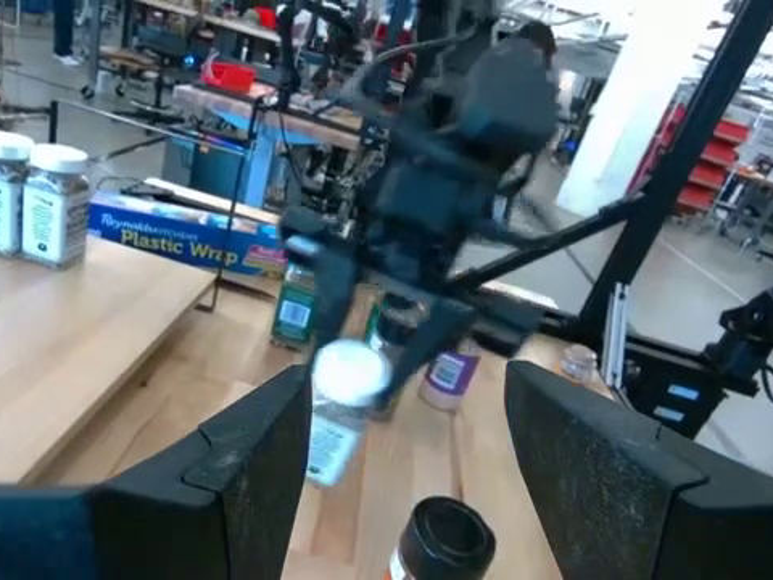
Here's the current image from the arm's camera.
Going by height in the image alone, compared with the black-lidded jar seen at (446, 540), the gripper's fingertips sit higher.
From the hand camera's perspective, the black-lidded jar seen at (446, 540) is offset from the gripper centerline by 144mm down.
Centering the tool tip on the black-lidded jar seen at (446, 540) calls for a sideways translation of 34mm to the right.
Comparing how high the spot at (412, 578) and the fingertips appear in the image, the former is lower.
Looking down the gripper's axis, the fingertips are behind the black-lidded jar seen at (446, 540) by 102mm.
